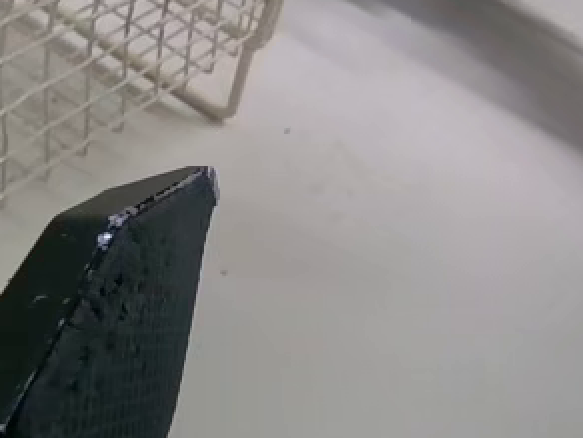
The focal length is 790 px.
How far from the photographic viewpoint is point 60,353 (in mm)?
66

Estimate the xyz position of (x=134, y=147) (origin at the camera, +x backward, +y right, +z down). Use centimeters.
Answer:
(-25.6, -4.8, -2.3)

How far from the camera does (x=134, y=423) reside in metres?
0.08

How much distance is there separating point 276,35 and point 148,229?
24.2 centimetres

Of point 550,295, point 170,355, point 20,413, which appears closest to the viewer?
point 20,413

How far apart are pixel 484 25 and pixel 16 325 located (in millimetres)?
331

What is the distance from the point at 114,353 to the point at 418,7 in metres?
0.31

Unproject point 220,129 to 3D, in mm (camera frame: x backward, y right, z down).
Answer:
(-273, -23, -31)

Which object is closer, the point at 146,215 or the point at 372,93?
the point at 146,215

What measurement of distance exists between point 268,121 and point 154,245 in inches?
7.94

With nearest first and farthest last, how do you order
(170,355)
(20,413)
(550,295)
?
(20,413) → (170,355) → (550,295)

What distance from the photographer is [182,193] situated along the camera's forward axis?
3.64 inches

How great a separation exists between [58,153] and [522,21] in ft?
0.77

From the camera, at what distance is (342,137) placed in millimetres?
288

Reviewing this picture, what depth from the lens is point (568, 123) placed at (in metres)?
0.33

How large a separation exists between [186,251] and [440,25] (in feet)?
0.93

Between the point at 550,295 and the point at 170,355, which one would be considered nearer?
the point at 170,355

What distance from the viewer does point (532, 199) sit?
0.966ft

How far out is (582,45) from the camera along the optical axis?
14.82 inches

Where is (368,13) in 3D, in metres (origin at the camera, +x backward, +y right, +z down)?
(-0.341, 0.034, -0.091)

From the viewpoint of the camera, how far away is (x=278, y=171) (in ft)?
0.88

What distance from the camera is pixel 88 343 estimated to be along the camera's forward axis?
0.07m
